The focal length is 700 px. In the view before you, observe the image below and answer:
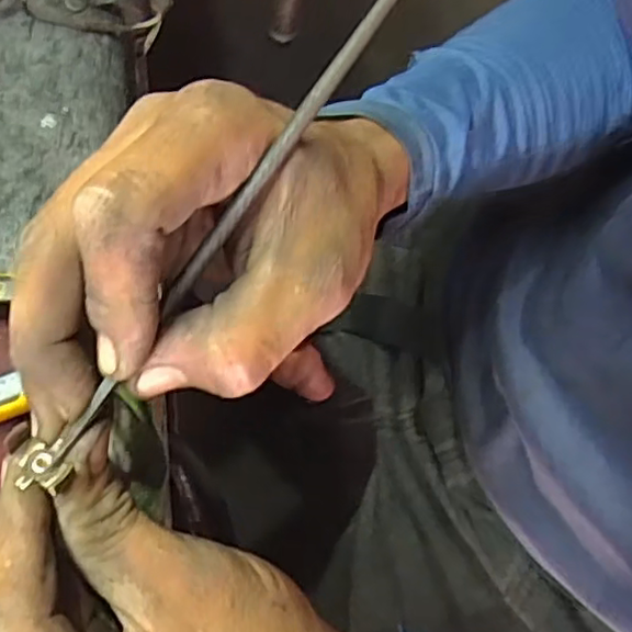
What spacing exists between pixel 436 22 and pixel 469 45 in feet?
3.393

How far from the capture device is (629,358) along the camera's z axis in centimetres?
35.2

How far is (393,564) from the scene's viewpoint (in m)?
0.544

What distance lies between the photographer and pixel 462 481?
50.5cm

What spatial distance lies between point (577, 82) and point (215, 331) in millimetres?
236

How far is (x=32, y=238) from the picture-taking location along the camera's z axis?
0.179 m

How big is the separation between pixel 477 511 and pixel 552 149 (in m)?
0.265

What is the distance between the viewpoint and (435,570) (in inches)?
20.93

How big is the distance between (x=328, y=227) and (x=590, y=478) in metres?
0.245

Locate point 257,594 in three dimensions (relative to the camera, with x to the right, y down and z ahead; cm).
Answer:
(-1.9, 7.6, 21.4)

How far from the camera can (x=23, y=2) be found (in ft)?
0.909

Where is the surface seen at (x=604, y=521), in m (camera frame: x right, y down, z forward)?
(0.127, 0.089, 0.376)

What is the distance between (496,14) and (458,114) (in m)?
0.109

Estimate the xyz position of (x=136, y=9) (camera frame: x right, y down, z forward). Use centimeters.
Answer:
(-8.4, -14.5, 30.4)

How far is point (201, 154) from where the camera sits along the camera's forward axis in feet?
0.566

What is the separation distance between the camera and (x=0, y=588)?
0.581 ft

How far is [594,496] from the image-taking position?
1.256ft
